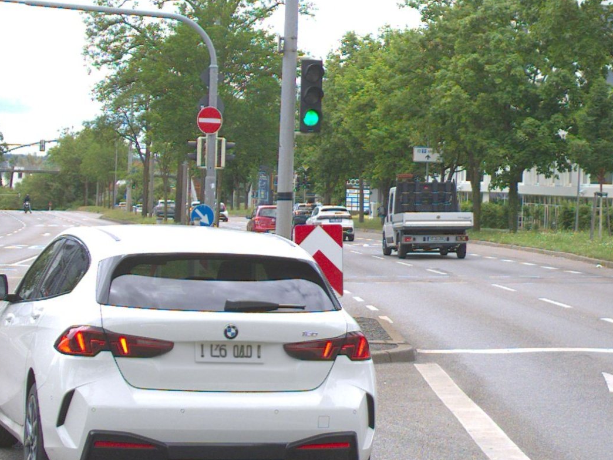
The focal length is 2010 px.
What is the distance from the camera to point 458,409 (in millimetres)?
16229

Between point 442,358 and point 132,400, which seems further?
point 442,358

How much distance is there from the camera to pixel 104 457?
376 inches

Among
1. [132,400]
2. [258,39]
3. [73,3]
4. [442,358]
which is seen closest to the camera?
[132,400]

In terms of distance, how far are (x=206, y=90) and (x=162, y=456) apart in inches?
1634

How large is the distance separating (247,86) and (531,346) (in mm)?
26916

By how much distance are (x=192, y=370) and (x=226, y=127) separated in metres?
34.0

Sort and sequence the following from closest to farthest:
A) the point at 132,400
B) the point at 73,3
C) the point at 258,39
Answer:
the point at 132,400, the point at 73,3, the point at 258,39

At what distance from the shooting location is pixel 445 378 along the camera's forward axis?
18899 mm

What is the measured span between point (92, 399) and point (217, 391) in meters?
0.61

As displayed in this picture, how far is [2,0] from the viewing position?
142ft

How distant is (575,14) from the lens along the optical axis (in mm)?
48664

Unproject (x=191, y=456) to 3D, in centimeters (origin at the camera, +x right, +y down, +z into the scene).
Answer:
(-55, 106, 952)

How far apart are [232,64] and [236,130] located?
715 centimetres

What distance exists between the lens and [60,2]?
43357mm

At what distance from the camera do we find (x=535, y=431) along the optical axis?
14.4 m

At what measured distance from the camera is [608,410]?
53.8 feet

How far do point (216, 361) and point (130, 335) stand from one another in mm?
432

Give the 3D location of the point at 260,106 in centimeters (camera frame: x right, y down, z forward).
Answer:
(-111, -301, 4934)

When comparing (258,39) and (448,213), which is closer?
(258,39)

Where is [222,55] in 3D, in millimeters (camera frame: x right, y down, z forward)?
(-2079, -4287, 49965)

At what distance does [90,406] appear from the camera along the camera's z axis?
377 inches

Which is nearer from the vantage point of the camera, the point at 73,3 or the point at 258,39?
the point at 73,3
